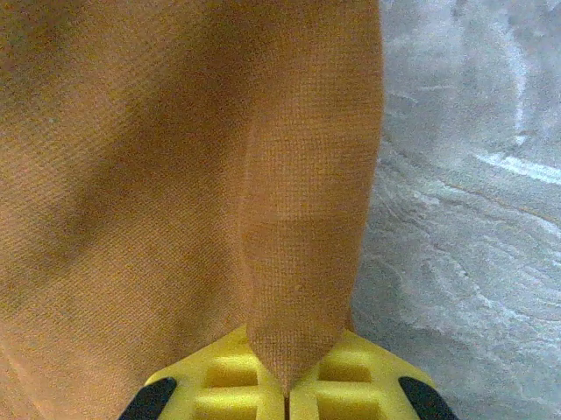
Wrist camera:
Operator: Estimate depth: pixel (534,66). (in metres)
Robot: 0.077
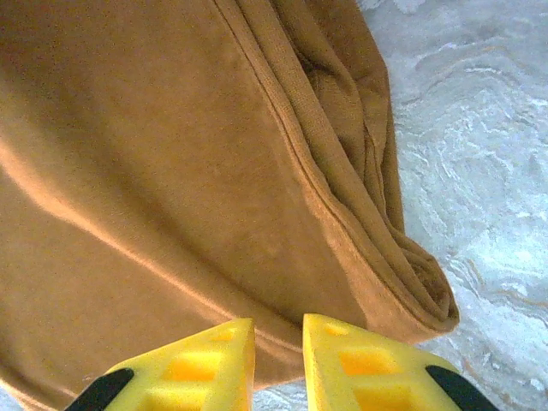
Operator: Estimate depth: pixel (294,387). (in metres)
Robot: 0.176
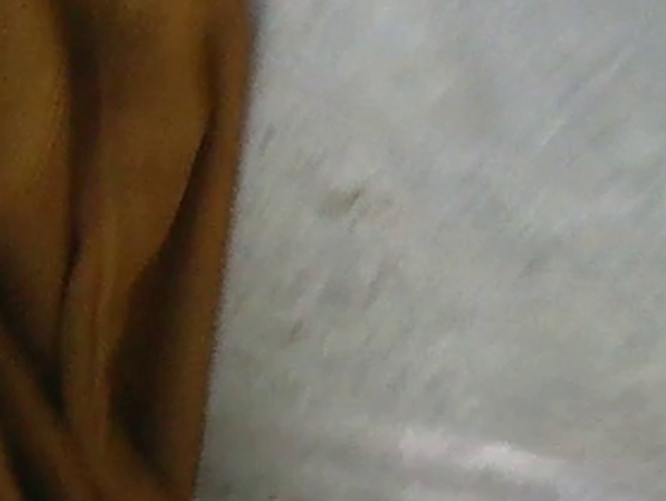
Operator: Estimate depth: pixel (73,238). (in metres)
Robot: 0.124
